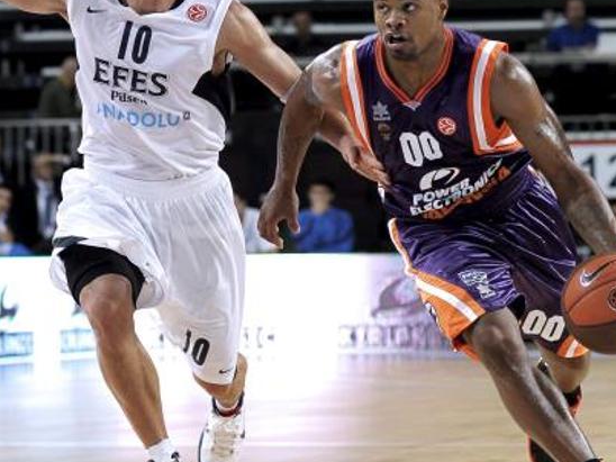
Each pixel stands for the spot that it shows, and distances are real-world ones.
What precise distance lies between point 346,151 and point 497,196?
68cm

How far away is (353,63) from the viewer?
24.0 ft

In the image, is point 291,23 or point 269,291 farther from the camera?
point 291,23

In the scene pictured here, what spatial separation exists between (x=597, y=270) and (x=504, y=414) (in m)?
5.12

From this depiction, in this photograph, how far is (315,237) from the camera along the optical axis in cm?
1857

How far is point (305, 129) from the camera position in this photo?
7.45 metres

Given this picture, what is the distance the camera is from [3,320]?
16286 mm

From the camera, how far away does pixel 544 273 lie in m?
7.64

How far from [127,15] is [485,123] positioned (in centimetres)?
139

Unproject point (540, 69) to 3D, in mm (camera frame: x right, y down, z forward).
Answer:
(2327, -1623, 20384)

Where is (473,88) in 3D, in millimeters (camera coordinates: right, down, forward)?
(576, -496, 7069)

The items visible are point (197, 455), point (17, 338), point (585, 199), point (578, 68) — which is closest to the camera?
point (585, 199)

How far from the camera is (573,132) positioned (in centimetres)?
1976

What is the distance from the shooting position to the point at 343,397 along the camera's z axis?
1311 cm

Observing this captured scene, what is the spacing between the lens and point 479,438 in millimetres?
10112

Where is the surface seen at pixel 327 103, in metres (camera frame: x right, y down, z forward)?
(0.07, -0.46, 7.40)

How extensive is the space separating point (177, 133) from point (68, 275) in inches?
26.6

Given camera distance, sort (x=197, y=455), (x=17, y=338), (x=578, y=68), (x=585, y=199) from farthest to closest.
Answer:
(x=578, y=68) > (x=17, y=338) > (x=197, y=455) > (x=585, y=199)

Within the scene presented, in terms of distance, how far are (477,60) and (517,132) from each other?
332mm

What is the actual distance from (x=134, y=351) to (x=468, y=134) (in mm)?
1393

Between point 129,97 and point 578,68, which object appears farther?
point 578,68

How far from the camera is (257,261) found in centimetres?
1721

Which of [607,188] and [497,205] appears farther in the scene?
[607,188]
